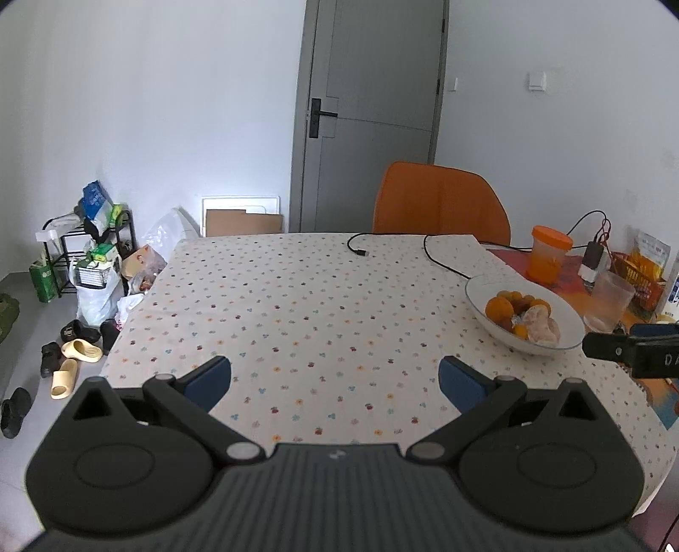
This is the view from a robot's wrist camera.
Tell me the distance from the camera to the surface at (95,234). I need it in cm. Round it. approximately 141cm
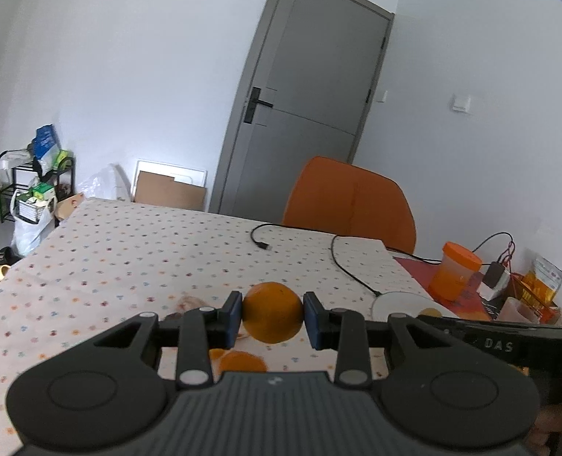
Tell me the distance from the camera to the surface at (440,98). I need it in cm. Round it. approximately 108cm
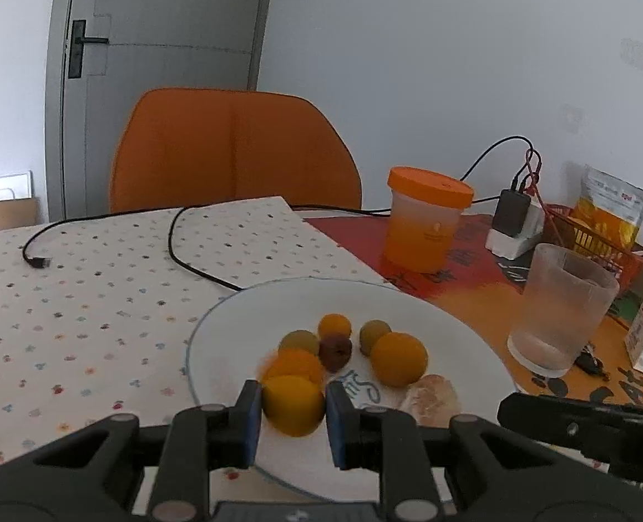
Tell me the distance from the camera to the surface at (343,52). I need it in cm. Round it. approximately 121cm
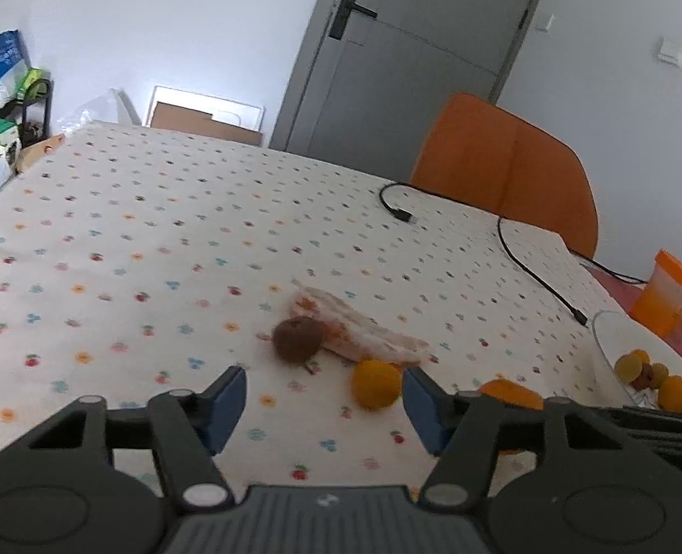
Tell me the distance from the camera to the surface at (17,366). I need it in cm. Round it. approximately 14cm
